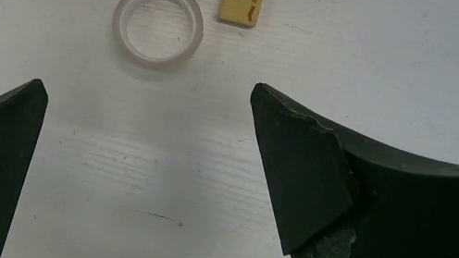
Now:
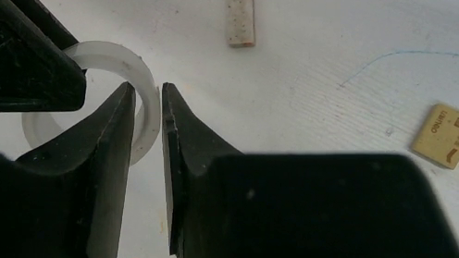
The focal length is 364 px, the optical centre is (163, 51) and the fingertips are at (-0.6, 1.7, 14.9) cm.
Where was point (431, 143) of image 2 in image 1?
[233, 7]
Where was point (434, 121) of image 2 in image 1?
out of view
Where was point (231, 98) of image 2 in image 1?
[25, 20]
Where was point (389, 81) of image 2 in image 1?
out of view
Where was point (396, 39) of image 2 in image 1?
out of view
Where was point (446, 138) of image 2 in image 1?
out of view
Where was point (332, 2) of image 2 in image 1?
out of view
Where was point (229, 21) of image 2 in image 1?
out of view
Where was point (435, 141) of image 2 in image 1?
[236, 4]
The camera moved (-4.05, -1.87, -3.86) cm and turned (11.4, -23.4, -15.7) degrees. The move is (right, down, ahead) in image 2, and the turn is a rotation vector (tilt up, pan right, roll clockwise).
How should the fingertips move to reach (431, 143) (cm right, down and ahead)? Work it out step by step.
Match in image 1: (233, 7)
Lens distortion: too large to triangulate
Depth by eye ≈ 21.2 cm
Right of the camera ≈ 15.9 cm
Down from the camera ≈ 5.5 cm
Offset = (right, down, depth) − fingertips = (15.9, 5.5, 21.2) − (-0.6, 1.7, 14.9) = (16.5, 3.8, 6.3) cm
Is that point where the fingertips would close? no
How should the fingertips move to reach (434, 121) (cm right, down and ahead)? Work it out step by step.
Match in image 1: out of view, so can't triangulate
Depth by eye ≈ 21.4 cm
Right of the camera ≈ 16.2 cm
Down from the camera ≈ 4.2 cm
Offset = (right, down, depth) − fingertips = (16.2, 4.2, 21.4) − (-0.6, 1.7, 14.9) = (16.8, 2.5, 6.5) cm
Is that point where the fingertips would close? no
